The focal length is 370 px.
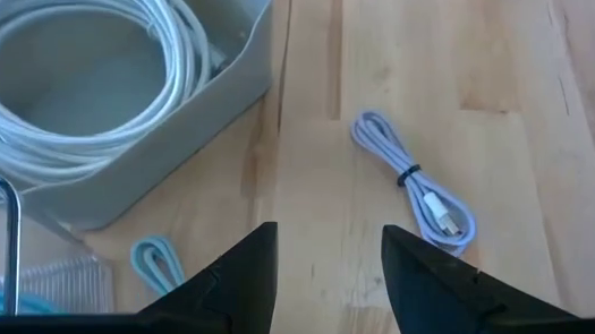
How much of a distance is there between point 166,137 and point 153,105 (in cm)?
2.2

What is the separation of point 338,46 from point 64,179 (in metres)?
0.21

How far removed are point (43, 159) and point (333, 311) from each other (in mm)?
186

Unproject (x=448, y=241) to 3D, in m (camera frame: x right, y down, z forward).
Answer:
(0.090, 0.045, 0.219)

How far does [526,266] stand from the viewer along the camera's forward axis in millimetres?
222

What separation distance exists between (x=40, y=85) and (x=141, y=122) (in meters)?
0.13

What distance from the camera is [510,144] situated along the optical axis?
0.26 m

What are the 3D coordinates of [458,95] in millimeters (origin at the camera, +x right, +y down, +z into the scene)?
(120, -53, 275)

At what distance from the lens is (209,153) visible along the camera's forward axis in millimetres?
259

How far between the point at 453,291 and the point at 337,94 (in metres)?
0.23

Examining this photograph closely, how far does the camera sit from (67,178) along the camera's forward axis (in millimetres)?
200

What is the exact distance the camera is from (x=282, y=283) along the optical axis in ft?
0.72

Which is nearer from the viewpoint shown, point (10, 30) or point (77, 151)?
point (77, 151)

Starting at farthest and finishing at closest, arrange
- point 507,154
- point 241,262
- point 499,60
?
point 499,60
point 507,154
point 241,262

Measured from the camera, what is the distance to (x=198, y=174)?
0.25 metres

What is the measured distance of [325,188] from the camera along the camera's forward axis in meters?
0.25

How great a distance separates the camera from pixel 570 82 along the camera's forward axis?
0.28m

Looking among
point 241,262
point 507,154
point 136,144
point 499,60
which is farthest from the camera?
point 499,60

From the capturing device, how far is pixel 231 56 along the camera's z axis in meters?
0.29

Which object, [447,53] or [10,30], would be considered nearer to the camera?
[10,30]

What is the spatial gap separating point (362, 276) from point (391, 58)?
0.17 metres

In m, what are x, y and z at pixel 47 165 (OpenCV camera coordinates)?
(-0.139, -0.001, 0.202)

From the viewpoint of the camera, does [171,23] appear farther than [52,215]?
Yes
